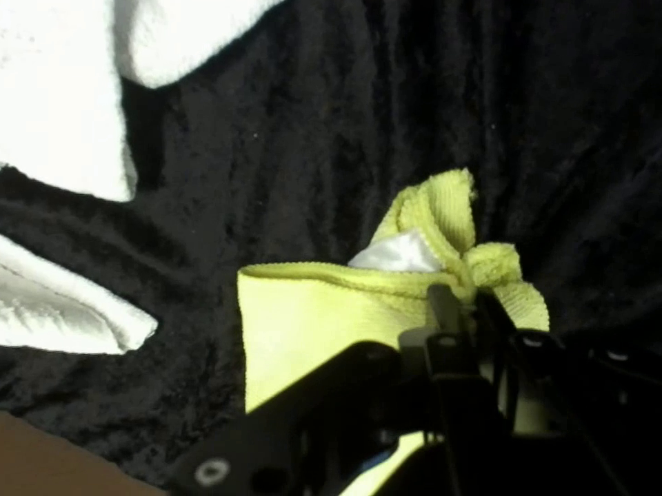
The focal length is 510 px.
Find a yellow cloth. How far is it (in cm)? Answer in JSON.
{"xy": [317, 307], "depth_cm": 18.9}
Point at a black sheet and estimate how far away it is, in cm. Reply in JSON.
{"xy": [618, 107], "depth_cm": 16.9}
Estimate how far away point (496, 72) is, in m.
0.170
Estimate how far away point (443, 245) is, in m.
0.174
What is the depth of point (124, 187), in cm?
19.1
